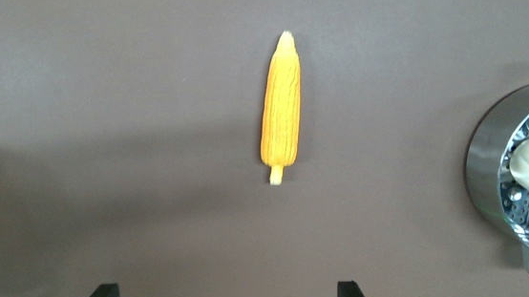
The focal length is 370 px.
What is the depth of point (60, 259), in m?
0.579
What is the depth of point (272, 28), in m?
0.505
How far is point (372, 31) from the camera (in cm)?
50.2
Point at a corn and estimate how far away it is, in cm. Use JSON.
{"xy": [281, 108], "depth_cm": 49.5}
